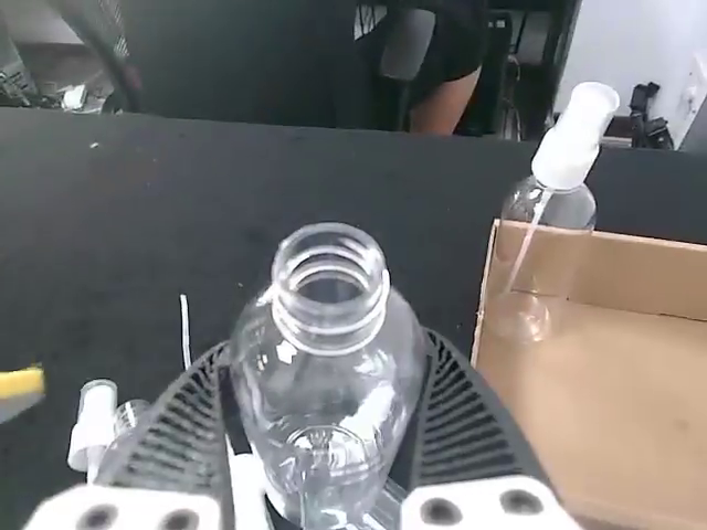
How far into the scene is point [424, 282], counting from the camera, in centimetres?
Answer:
Approx. 29.5 centimetres
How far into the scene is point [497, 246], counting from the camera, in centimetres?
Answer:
Approx. 24.5 centimetres
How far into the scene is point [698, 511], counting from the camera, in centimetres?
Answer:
Approx. 20.2 centimetres
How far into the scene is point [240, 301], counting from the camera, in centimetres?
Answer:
Approx. 29.6 centimetres
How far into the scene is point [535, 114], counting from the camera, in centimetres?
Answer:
Approx. 112.1 centimetres
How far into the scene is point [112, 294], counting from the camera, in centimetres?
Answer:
Approx. 31.0 centimetres
